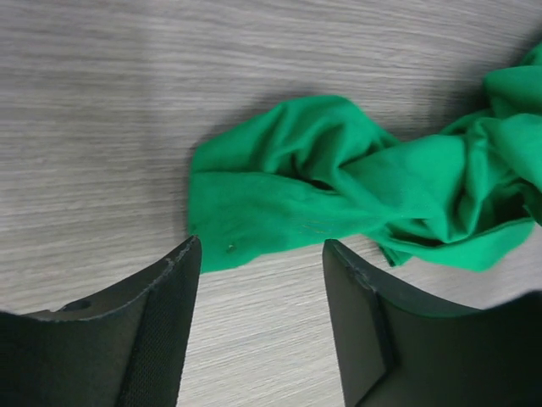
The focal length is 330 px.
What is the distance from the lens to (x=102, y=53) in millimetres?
143

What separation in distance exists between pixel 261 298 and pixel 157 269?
0.116 metres

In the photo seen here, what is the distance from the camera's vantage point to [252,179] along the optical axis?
0.551ft

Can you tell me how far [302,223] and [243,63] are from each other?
0.089 metres

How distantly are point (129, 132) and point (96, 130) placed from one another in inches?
0.55

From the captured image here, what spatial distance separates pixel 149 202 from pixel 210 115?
0.175 feet

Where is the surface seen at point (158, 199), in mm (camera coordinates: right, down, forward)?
(-57, -3, 168)

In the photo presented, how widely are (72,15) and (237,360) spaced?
0.665 ft

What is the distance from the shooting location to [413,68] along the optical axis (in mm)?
217

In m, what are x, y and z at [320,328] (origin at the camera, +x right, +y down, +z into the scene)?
(0.035, 0.088, 0.236)

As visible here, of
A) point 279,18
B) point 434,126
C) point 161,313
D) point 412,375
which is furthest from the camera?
point 434,126

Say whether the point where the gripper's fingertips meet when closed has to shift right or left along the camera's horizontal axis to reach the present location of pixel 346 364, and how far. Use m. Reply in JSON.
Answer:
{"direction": "right", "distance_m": 0.028}

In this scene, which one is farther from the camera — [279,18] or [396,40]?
[396,40]

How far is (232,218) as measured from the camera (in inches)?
6.80

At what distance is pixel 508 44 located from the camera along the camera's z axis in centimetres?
25.1

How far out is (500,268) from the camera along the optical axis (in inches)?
12.64

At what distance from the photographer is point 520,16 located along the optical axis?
24.8 cm

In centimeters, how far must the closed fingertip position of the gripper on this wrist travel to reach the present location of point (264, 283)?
6.5

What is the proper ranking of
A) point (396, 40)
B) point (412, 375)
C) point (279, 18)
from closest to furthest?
point (412, 375), point (279, 18), point (396, 40)

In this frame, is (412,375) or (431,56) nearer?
(412,375)

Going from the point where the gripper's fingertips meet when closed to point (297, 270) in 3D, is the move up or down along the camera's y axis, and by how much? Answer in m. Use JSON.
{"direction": "down", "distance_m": 0.024}

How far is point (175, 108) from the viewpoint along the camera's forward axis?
16.1cm

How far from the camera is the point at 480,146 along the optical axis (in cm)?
21.3

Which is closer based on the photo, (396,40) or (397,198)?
(397,198)

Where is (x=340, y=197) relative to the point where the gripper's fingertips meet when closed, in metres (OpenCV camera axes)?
(0.039, -0.023, 0.024)

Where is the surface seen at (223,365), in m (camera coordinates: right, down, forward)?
(-0.030, 0.101, 0.208)

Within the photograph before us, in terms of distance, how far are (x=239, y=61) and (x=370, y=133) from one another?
80mm
